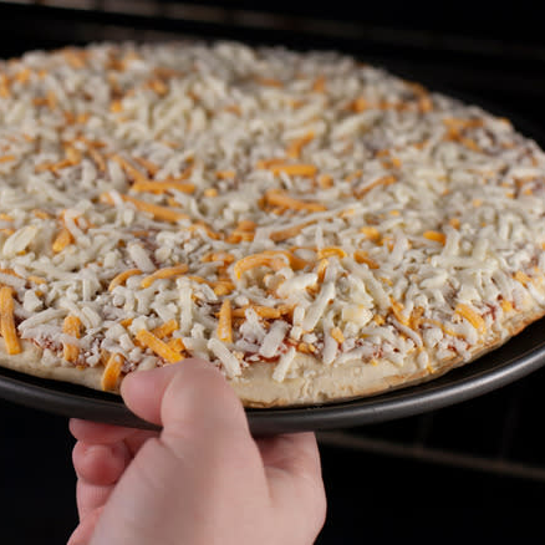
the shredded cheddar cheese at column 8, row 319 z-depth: 47 centimetres.
